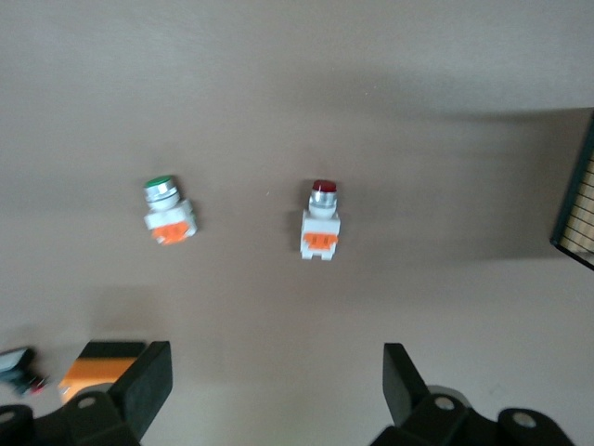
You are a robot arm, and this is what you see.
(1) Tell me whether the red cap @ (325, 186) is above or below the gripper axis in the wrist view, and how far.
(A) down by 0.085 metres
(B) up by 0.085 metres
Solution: B
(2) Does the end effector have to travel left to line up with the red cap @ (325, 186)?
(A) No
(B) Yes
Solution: A
